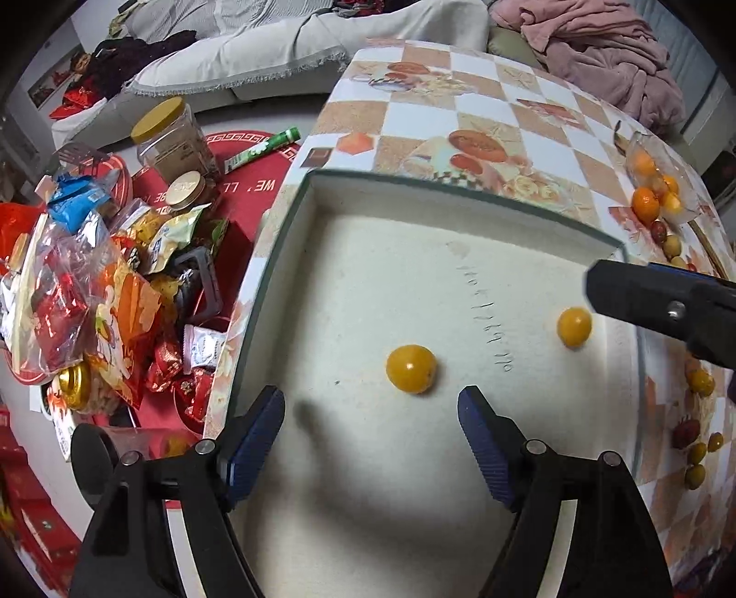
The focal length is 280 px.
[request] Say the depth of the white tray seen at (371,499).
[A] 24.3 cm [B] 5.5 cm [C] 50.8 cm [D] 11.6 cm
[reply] [D] 11.6 cm
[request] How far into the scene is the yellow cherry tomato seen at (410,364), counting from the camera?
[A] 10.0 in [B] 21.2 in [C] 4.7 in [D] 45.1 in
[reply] [C] 4.7 in
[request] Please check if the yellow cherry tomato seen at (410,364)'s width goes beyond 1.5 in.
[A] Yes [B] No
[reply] [B] No
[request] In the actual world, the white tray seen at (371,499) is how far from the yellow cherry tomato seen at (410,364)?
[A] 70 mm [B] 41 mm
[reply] [A] 70 mm
